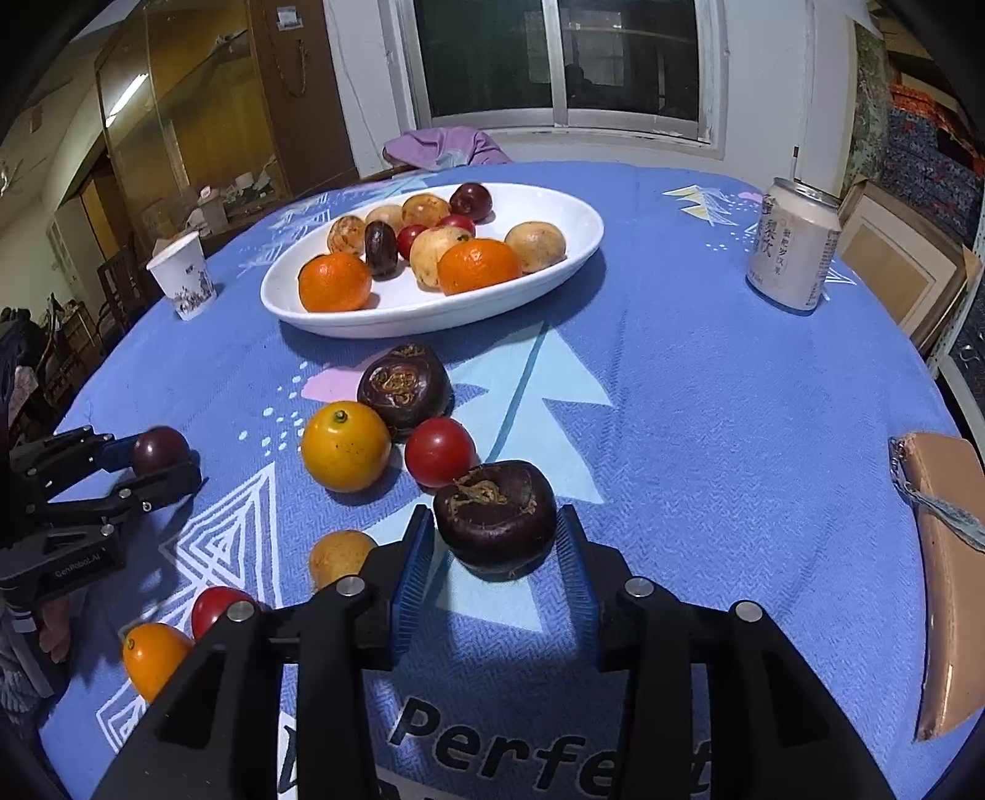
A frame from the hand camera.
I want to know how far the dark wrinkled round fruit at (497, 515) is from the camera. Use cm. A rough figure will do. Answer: 12 centimeters
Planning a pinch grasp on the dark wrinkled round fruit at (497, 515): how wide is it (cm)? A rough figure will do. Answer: 4 centimeters
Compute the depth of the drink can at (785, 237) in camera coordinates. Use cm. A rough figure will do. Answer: 18 centimeters
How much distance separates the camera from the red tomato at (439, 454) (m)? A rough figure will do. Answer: 0.13 meters
